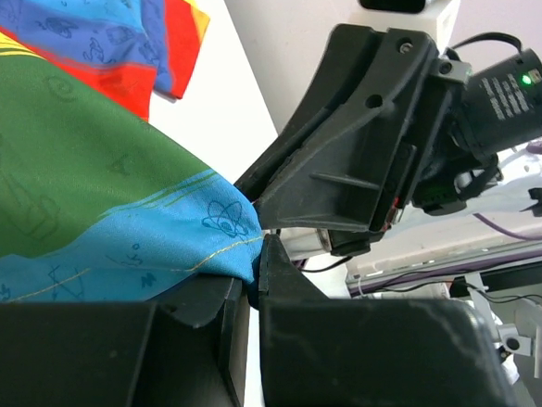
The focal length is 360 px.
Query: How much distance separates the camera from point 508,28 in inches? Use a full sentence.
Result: From the viewpoint of this photo, point 508,28 is 24.5 inches away.
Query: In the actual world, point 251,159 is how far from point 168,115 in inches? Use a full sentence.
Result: From point 251,159 to point 168,115 it is 7.7 inches.
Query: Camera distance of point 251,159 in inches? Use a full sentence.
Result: In this image, the depth of point 251,159 is roughly 22.7 inches.
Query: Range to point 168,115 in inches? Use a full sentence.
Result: The camera sees point 168,115 at a depth of 15.9 inches.
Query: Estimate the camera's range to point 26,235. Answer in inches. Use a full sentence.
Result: The camera depth at point 26,235 is 3.7 inches.
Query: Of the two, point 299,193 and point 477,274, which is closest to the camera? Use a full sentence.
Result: For point 299,193 versus point 477,274, closer to the camera is point 299,193.
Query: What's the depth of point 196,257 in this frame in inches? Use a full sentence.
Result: The camera depth at point 196,257 is 3.7 inches.
